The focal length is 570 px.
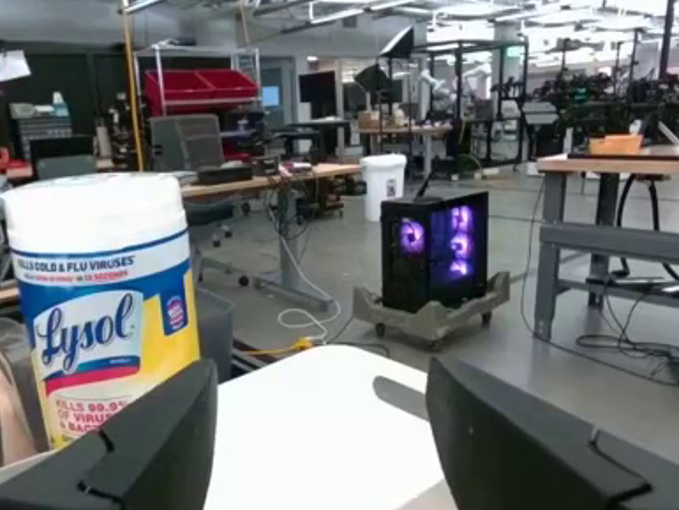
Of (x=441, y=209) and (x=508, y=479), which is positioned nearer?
(x=508, y=479)

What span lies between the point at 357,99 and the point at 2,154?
271.4 centimetres

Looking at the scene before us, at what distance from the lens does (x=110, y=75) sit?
2949 mm

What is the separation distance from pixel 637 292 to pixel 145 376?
245.6 centimetres

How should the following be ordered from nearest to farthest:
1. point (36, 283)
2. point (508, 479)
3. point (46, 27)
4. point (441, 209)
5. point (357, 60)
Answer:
point (508, 479), point (36, 283), point (441, 209), point (46, 27), point (357, 60)

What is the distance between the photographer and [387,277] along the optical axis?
238.9 cm

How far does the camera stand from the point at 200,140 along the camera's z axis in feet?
8.42

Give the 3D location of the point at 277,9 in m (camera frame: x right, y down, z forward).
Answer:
(-0.442, -1.700, 4.009)

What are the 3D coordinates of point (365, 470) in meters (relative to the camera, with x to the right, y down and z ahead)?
(0.015, 0.126, 0.332)

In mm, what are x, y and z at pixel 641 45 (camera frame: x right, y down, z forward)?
(2213, -1552, 4617)

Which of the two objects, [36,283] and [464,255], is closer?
[36,283]

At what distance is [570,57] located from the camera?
477.2 centimetres

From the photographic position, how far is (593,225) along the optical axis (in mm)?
2365

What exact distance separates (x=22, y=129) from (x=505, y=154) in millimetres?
3565

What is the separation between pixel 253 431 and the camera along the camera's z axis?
356 mm

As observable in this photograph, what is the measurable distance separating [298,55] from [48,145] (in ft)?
9.06

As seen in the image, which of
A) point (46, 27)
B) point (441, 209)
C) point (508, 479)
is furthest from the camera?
point (46, 27)

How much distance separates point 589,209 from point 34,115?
254.9 centimetres

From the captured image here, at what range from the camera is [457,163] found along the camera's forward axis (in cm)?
445.7

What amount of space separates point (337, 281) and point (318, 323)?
1.699ft

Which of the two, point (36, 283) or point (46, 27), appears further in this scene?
point (46, 27)

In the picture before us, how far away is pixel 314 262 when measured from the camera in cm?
337.0

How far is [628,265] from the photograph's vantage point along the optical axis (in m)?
2.71
